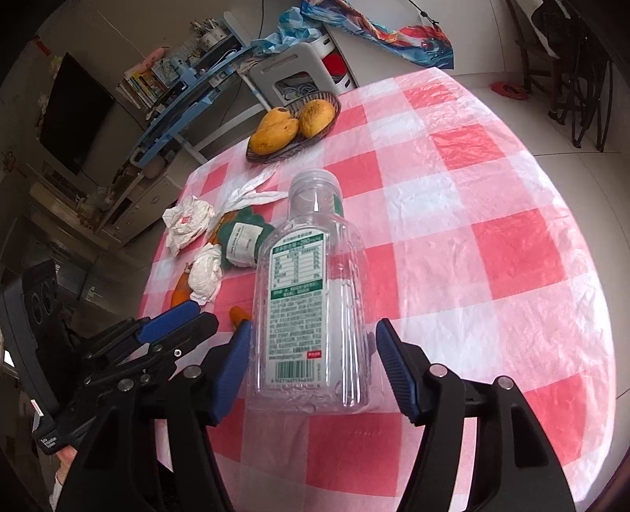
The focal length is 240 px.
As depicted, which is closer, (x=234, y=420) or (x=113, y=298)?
(x=234, y=420)

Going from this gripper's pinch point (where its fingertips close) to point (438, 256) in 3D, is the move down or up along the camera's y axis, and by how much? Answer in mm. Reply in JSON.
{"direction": "up", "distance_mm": 41}

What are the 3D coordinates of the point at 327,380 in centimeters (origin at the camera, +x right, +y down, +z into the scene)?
(0.5, 5.0, 9.6)

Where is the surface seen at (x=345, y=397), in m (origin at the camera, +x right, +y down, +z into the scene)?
(0.013, 0.058, 0.093)

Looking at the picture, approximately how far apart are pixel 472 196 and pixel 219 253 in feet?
0.758

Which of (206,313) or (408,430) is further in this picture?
(206,313)

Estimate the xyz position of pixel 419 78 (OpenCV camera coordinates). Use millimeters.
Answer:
(148, -266, 245)

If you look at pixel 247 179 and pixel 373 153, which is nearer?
pixel 373 153

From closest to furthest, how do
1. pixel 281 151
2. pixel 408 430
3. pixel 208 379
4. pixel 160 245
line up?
1. pixel 208 379
2. pixel 408 430
3. pixel 281 151
4. pixel 160 245

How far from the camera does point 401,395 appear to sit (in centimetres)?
7.5

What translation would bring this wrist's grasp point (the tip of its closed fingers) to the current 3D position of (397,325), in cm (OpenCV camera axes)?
(4.8, 0.0, 0.7)

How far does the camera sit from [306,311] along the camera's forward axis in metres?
0.113

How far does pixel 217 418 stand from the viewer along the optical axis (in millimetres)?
61

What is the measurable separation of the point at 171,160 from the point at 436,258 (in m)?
1.622

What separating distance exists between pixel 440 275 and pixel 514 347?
0.066m

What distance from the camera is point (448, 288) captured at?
0.130 meters

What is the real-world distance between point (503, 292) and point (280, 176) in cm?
25.3

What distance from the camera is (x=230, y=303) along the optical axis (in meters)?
0.215

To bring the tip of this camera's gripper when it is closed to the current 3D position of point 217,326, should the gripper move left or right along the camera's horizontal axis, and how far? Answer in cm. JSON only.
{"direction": "left", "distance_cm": 7.3}

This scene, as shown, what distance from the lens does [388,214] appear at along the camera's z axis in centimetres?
17.7

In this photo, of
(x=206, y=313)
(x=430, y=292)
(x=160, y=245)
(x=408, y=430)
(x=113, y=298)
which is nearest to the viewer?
(x=408, y=430)

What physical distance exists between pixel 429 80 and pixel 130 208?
2053 mm

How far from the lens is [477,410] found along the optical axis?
5.7 cm

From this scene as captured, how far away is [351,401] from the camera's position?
0.304 ft

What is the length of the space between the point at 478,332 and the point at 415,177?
0.130m

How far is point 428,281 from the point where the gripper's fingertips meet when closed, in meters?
0.075

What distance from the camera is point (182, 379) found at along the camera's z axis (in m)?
0.068
